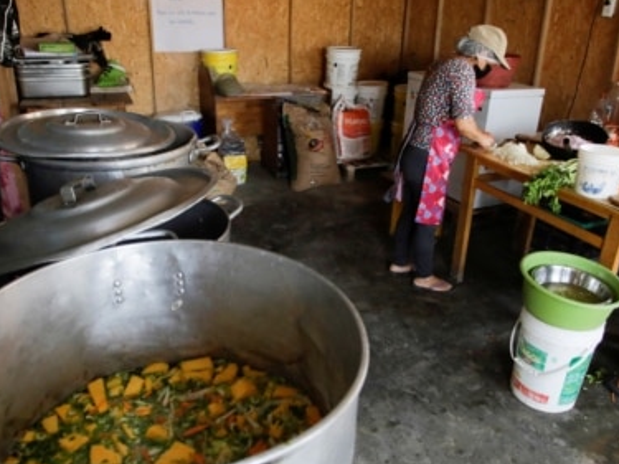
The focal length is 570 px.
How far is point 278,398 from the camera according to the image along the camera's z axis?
147 cm

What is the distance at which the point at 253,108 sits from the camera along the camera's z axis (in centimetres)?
560

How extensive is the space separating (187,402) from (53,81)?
10.3 ft

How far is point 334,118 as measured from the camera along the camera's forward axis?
17.8 feet

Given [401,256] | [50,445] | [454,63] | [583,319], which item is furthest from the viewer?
[401,256]

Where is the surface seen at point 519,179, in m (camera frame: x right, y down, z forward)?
(1.14, -0.28, 3.01)

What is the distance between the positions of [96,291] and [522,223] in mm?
3304

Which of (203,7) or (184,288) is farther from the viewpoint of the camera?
(203,7)

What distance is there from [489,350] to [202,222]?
172 cm

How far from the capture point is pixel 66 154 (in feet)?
6.32

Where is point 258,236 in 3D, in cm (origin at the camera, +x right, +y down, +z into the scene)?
(-37, 4, 419)

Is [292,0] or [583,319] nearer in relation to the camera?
[583,319]

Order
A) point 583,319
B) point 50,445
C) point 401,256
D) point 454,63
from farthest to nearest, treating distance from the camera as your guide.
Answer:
1. point 401,256
2. point 454,63
3. point 583,319
4. point 50,445

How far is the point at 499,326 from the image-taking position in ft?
10.2

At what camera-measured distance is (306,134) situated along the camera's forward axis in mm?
5050

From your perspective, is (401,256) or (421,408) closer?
(421,408)

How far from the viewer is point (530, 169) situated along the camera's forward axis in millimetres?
2985

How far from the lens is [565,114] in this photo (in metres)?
4.30

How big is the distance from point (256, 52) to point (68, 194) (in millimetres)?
4540

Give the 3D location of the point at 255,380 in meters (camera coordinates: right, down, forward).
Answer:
(-0.15, 0.41, 1.54)

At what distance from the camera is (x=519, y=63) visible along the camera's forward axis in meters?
4.59

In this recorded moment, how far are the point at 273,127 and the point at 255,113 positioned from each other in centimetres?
35

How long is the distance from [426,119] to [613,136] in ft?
3.71
